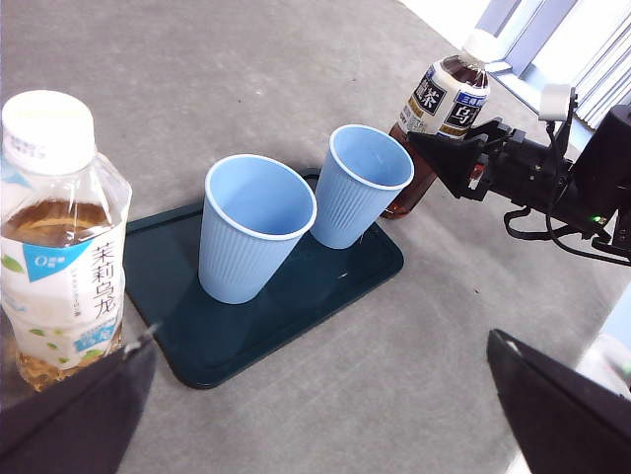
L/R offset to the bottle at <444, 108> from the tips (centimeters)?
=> right by 11.2
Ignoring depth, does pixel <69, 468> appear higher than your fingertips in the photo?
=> No.
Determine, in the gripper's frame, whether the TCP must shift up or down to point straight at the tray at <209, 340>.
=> down
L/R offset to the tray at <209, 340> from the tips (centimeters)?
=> left by 9.0
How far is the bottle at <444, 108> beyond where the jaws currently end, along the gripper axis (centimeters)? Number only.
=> 32.8
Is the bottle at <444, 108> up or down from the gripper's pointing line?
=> up
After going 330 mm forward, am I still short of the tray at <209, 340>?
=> No.
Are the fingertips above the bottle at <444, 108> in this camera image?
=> No.
